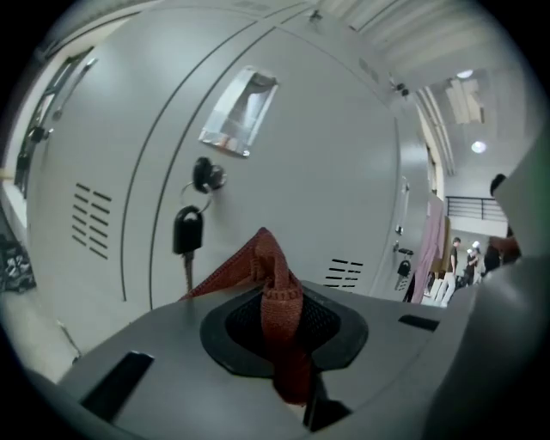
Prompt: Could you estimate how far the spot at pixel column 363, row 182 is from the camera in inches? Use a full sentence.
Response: Along the camera's viewing axis, the spot at pixel column 363, row 182 is 5.6 in out.

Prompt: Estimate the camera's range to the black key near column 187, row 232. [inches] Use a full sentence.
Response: The photo places the black key near column 187, row 232 at a depth of 2.4 in.

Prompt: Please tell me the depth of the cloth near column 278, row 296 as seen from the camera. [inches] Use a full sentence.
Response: The camera sees the cloth near column 278, row 296 at a depth of 2.9 in.

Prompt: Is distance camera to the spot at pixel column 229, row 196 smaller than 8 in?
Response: Yep

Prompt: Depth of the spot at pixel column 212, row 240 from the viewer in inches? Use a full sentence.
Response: Along the camera's viewing axis, the spot at pixel column 212, row 240 is 3.8 in out.

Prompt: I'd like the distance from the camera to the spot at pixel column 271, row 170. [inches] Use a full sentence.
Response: The spot at pixel column 271, row 170 sits 4.2 in from the camera.

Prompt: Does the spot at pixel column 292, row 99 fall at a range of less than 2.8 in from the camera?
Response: Nope

